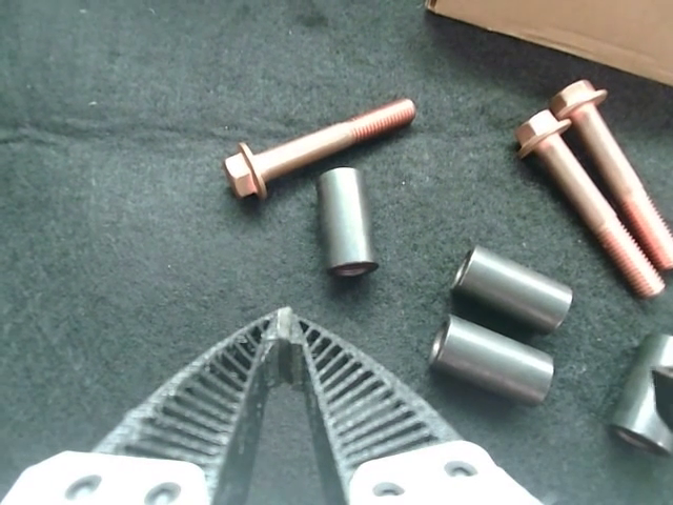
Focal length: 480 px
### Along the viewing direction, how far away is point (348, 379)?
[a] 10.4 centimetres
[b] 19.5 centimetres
[a] 10.4 centimetres

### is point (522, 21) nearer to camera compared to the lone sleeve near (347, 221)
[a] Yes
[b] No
[b] No

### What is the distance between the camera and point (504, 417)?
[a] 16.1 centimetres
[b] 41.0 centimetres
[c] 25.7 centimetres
[a] 16.1 centimetres

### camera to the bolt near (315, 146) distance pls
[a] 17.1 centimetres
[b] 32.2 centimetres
[a] 17.1 centimetres

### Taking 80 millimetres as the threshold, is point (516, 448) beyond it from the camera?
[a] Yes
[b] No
[a] Yes

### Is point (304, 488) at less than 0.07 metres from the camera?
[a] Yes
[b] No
[b] No

